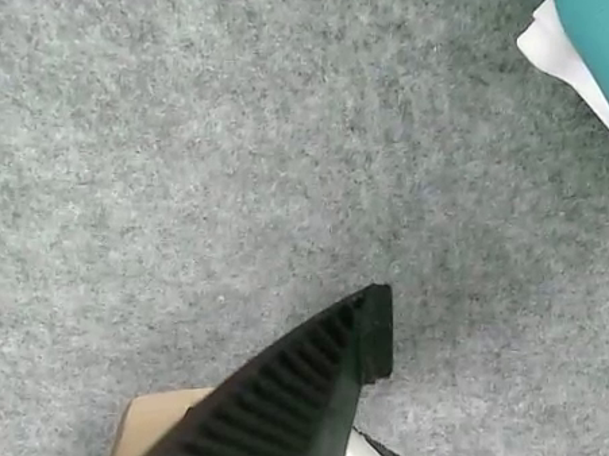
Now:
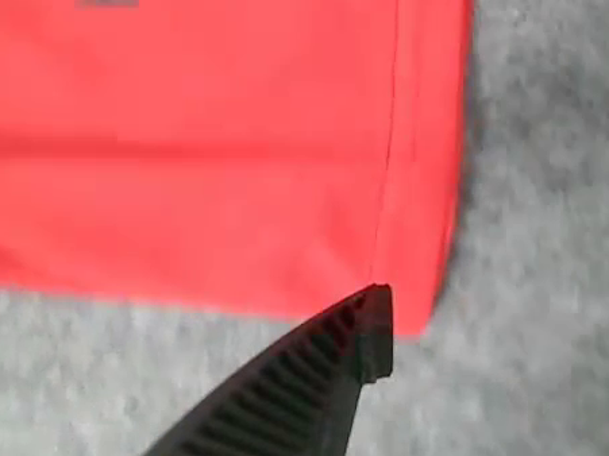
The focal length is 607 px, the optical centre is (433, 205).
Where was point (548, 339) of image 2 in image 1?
out of view
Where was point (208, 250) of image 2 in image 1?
out of view
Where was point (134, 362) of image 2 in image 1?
out of view
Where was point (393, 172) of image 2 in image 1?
out of view
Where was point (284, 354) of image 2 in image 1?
on the gripper
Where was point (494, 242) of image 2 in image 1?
out of view
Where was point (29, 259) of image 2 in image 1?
out of view
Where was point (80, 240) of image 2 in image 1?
out of view
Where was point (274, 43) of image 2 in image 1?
out of view
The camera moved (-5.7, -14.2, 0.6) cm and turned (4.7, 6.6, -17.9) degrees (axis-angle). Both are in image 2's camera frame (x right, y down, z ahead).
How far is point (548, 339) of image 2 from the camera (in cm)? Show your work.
Match in image 1: out of view, so can't triangulate
Depth: about 18.3 cm
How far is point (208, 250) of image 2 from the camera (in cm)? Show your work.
Match in image 1: out of view, so can't triangulate
Depth: about 17.4 cm
